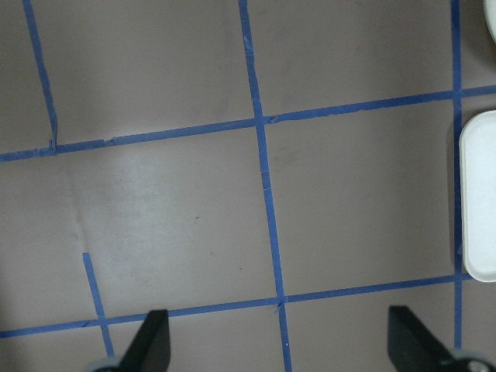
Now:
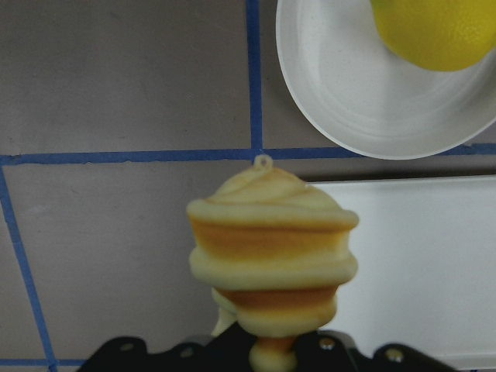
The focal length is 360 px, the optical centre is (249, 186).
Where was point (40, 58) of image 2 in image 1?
[304, 38]
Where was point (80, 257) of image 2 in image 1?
[316, 196]
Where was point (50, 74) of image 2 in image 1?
[310, 50]
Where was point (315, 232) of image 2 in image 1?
out of view
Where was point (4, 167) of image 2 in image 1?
[265, 126]
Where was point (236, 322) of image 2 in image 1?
on the gripper
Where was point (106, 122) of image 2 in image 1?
[347, 81]
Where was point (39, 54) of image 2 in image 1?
[303, 36]
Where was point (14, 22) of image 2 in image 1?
[288, 14]
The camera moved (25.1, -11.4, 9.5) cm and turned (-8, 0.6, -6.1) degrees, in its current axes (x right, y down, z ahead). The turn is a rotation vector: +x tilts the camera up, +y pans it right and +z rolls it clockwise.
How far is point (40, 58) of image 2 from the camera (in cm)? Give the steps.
Same point in image 1: (304, 38)
Lens distortion: small
With the camera's turn undone = (304, 38) rotated by (8, -0.6, 6.1) degrees = (323, -17)
Disparity in x = 323 - 40 = 283 px
Pixels from centre = 323 - 249 = 74 px
Depth = (focal length × move right - pixels from centre × move ahead) / disparity = (360 × 25.1 - 74 × 9.5) / 283 = (9036 - 703) / 283 = 8333 / 283 = 29.4 cm
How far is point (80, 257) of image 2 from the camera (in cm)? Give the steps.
Same point in image 1: (316, 196)
Lens distortion: small
With the camera's turn undone = (316, 196) rotated by (8, -0.6, 6.1) degrees = (314, 153)
Disparity in x = 314 - 80 = 234 px
Pixels from centre = 314 - 249 = 65 px
Depth = (focal length × move right - pixels from centre × move ahead) / disparity = (360 × 25.1 - 65 × 9.5) / 234 = (9036 - 617.5) / 234 = 8418.5 / 234 = 36.0 cm
